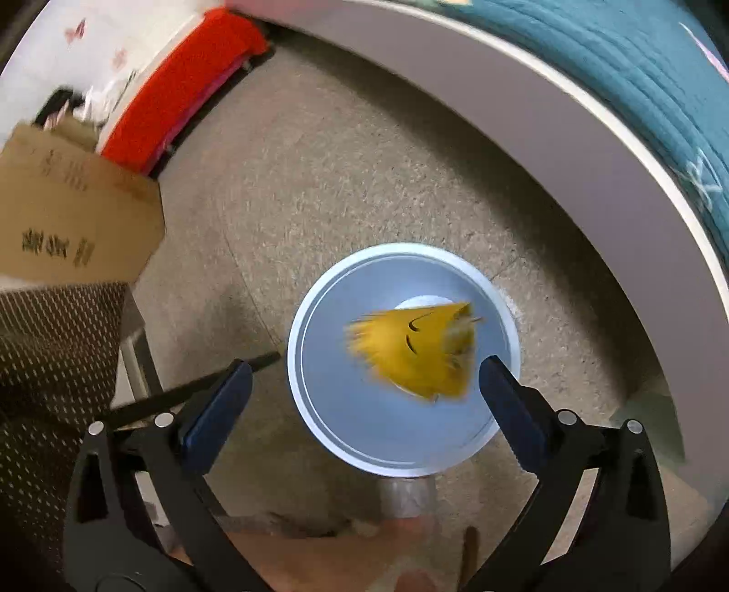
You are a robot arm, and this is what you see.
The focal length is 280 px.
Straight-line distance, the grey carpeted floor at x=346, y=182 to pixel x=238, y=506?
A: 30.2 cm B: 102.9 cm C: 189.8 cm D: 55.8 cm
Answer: B
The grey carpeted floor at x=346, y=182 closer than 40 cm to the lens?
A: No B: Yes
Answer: A
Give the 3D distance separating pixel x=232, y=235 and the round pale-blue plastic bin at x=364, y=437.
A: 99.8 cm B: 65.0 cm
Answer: B
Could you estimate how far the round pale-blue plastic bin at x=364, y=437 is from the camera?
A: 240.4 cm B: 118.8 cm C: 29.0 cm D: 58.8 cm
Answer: C
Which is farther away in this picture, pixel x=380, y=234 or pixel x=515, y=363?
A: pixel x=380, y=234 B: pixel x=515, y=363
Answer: A
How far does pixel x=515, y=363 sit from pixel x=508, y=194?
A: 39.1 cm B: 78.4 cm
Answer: A
